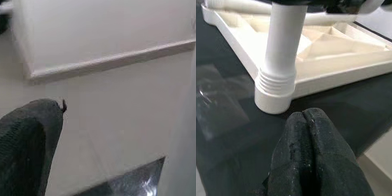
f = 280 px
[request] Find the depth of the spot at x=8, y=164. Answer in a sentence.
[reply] It's about 7.1 cm away.
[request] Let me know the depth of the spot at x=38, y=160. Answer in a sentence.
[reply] The camera is 8.0 cm from the spot at x=38, y=160.
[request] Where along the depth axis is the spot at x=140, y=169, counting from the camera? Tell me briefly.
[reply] 29.9 cm, roughly.
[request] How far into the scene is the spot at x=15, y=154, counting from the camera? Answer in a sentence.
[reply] I'd estimate 7.3 cm.
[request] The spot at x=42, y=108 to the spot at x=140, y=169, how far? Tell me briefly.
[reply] About 23.0 cm.
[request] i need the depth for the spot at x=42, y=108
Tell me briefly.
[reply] 8.9 cm.
